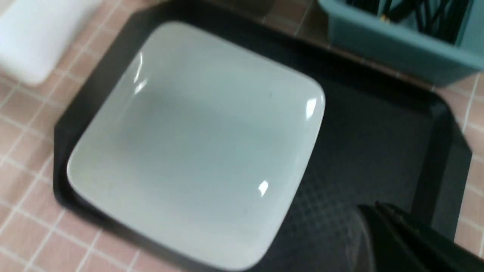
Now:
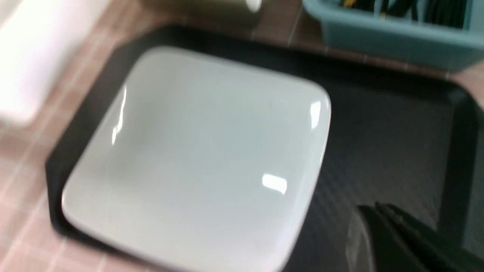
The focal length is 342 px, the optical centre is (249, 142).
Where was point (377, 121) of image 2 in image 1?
[363, 126]
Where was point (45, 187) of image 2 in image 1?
[52, 151]
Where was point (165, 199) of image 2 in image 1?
[163, 173]
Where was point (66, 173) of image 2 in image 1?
[74, 138]
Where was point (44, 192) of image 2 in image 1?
[50, 155]
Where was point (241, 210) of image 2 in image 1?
[232, 191]
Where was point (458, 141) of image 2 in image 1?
[433, 152]
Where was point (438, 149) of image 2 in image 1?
[414, 158]
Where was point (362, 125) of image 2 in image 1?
[350, 128]
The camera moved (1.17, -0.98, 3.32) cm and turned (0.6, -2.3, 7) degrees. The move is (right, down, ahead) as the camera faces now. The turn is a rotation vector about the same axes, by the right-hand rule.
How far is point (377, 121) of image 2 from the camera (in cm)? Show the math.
Match in image 1: (363, 126)
Lens distortion: small
Without the rotation = (363, 126) rotated by (-0.6, 2.3, -7) degrees = (376, 115)
Shift in y = 115 − 121 = -6 px, too small to triangulate
Depth ≈ 38.6 cm
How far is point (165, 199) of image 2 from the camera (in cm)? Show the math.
Match in image 1: (163, 173)
Lens distortion: small
Without the rotation = (163, 173) rotated by (-0.6, 2.3, -7) degrees = (182, 186)
Shift in x = 182 − 165 = 17 px
Pixels from centre = 182 − 249 = -67 px
Depth = (focal length × move right − pixels from centre × move ahead) / shift = (342 × 1.17 − (-67) × 3.32) / 17 = (400.14 − (-222.44)) / 17 = 622.58 / 17 = 36.6 cm
